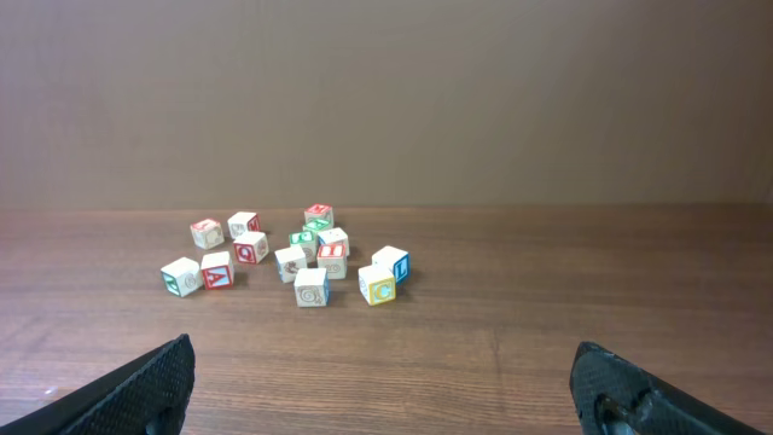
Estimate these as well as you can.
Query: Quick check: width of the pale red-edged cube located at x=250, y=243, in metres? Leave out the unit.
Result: 0.041
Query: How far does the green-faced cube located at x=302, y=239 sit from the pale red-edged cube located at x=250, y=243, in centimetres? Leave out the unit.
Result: 6.6
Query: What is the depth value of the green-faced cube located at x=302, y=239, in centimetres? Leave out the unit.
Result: 48.5
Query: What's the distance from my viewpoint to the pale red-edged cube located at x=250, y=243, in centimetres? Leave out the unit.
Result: 48.7
